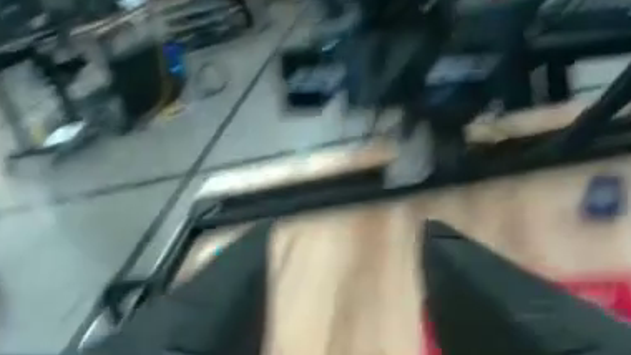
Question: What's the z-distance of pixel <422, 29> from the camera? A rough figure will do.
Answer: about 17in

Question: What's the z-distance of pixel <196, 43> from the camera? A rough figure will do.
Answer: about 199in

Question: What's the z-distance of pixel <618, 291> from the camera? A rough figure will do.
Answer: about 16in

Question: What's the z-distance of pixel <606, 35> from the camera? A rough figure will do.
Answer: about 33in

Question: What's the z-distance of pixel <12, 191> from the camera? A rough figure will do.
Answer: about 144in

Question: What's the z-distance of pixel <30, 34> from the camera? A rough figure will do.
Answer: about 138in

